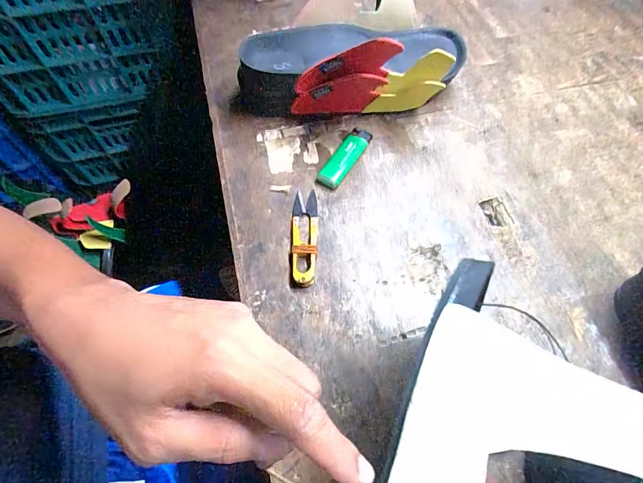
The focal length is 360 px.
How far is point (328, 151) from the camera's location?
1.250 ft

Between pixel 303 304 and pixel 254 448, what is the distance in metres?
0.144

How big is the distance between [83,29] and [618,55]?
786mm

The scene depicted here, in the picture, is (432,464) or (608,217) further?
(608,217)

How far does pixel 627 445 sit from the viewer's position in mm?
148

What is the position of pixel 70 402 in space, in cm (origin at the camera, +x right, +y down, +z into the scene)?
(-23.0, 14.7, 32.7)

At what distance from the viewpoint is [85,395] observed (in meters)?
0.167

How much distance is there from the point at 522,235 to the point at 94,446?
0.446 meters

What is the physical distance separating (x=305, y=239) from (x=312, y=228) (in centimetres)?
1.2

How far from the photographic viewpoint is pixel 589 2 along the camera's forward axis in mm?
515

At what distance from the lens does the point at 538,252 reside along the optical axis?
0.333 m

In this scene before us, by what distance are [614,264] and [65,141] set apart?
924 millimetres

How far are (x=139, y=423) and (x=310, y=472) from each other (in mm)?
141

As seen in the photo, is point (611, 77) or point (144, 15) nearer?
point (611, 77)

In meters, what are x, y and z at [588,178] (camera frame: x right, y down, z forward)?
(0.281, -0.066, 0.375)

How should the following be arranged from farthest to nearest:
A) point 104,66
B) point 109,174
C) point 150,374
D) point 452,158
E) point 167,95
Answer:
1. point 109,174
2. point 167,95
3. point 104,66
4. point 452,158
5. point 150,374

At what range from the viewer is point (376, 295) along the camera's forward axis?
12.18 inches

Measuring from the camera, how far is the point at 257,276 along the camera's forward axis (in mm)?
311

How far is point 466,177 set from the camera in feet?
1.217

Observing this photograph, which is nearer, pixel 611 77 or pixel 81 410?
pixel 81 410

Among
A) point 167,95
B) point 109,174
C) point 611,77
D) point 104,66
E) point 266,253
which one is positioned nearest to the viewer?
point 266,253

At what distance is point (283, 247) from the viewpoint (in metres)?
0.327

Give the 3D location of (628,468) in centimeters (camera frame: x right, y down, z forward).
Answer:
(12.6, 9.3, 14.6)
